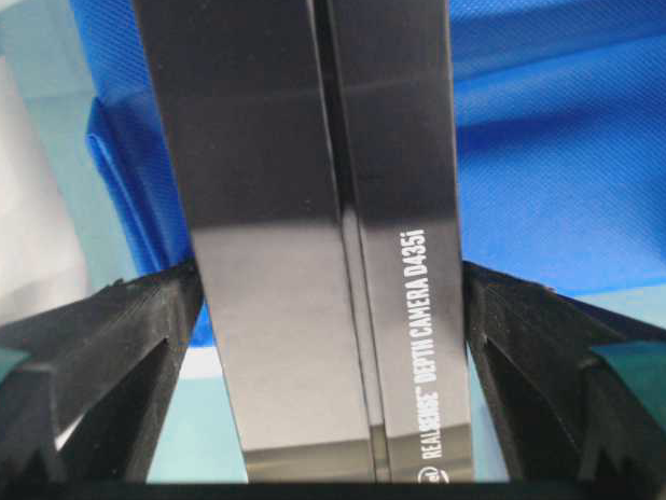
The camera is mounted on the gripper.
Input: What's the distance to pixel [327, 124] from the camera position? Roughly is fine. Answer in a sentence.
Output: Pixel [327, 124] is at a depth of 127 millimeters.
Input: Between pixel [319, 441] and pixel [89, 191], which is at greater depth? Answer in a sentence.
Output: Of pixel [319, 441] and pixel [89, 191], the one farther from the camera is pixel [89, 191].
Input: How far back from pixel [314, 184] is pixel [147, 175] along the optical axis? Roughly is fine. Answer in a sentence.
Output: Subtracting the depth of pixel [314, 184] from that of pixel [147, 175] gives 85 millimeters.
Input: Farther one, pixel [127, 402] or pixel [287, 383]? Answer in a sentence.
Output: Out of pixel [127, 402] and pixel [287, 383], the one further from the camera is pixel [287, 383].
